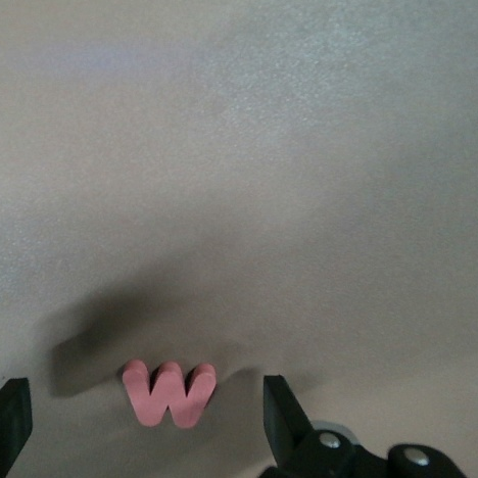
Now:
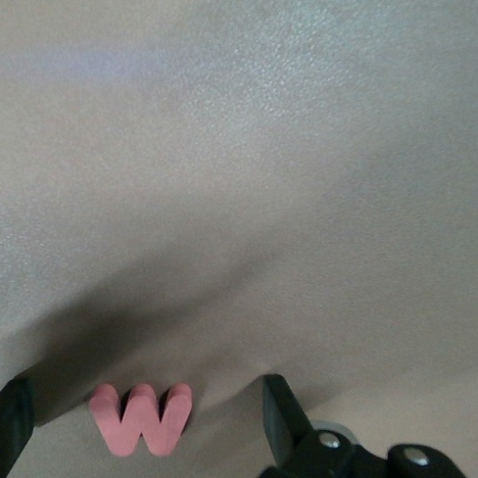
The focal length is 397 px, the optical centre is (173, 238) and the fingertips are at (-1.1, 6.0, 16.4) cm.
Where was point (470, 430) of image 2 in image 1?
[467, 423]
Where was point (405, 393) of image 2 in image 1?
[408, 385]
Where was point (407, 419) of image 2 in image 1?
[407, 409]
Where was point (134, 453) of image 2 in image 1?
[160, 424]
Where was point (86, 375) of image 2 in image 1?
[112, 354]
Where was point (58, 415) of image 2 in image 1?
[90, 386]
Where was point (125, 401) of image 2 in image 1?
[155, 376]
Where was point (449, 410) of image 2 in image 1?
[449, 403]
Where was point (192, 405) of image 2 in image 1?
[216, 383]
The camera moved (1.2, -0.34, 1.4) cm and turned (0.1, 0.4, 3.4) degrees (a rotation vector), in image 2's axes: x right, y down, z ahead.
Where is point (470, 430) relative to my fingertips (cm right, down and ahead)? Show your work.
Match in image 1: (467, 423)
Lens distortion: small
With the camera's turn undone = (467, 423) rotated by (-0.1, -0.4, -3.4) degrees = (473, 405)
Shift in y = 405 − 430 = -25 px
Pixels from centre = 405 − 238 = 167 px
Depth = (focal length × move down − pixels from centre × move ahead) / shift = (397 × (-0.34) − 167 × 1.4) / (-25) = (-134.98 − 233.8) / (-25) = -368.78 / (-25) = 14.8 cm
Right of the camera ≈ 11.2 cm
Down from the camera ≈ 7.3 cm
Offset = (right, down, depth) − fingertips = (11.2, 7.3, 14.8) − (-1.1, 6.0, 16.4) = (12.3, 1.3, -1.6) cm
Between the fingers? no
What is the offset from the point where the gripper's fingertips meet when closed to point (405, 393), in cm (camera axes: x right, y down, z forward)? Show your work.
Match in image 1: (408, 385)
Lens distortion: small
With the camera's turn undone = (408, 385) rotated by (-0.1, -0.4, -3.4) degrees = (413, 371)
Shift in y = 371 − 393 = -22 px
Pixels from centre = 371 − 238 = 133 px
Depth = (focal length × move down − pixels from centre × move ahead) / shift = (397 × (-0.34) − 133 × 1.4) / (-22) = (-134.98 − 186.2) / (-22) = -321.18 / (-22) = 14.6 cm
Right of the camera ≈ 8.7 cm
Down from the camera ≈ 5.8 cm
Offset = (right, down, depth) − fingertips = (8.7, 5.8, 14.6) − (-1.1, 6.0, 16.4) = (9.8, -0.2, -1.8) cm
Between the fingers? no
